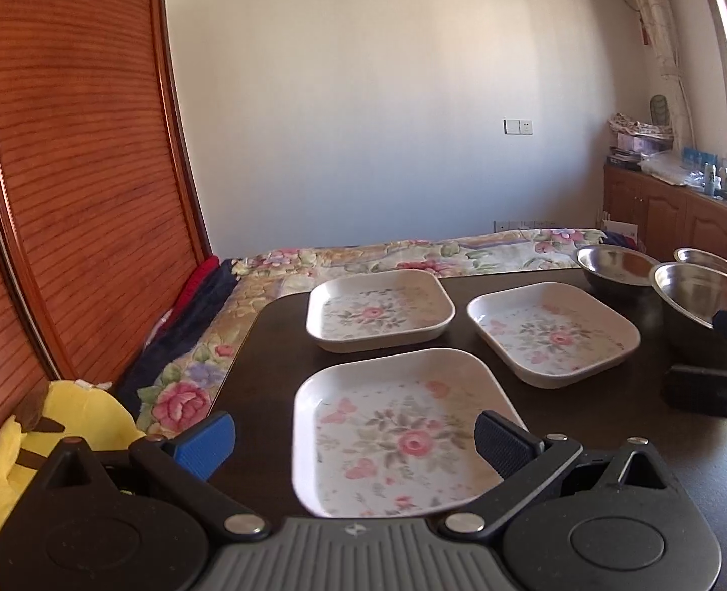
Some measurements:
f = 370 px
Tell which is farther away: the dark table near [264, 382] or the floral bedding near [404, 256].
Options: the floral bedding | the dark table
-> the floral bedding
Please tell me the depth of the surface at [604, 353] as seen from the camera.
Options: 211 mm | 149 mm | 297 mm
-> 297 mm
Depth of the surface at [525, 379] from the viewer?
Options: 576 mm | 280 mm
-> 280 mm
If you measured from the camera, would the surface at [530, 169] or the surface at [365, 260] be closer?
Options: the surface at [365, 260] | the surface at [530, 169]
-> the surface at [365, 260]
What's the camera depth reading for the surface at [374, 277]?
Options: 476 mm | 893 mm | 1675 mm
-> 476 mm
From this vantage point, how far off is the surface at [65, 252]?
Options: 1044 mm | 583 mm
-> 583 mm
